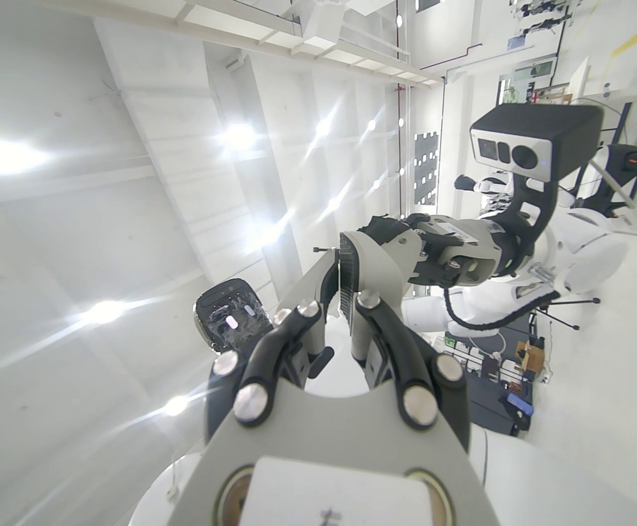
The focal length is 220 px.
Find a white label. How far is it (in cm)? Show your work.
Location: (288, 492)
Edges: (249, 491), (427, 491)
Span in the image = 427 - 249 = 178 px
Physical span: about 3.6 cm
Distance from the camera = focal length * physical span / span in the image = 220 * 3.6 / 178 = 4.4 cm
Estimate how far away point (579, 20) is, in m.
4.11
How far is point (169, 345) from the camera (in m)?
4.15
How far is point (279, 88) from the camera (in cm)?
481.9
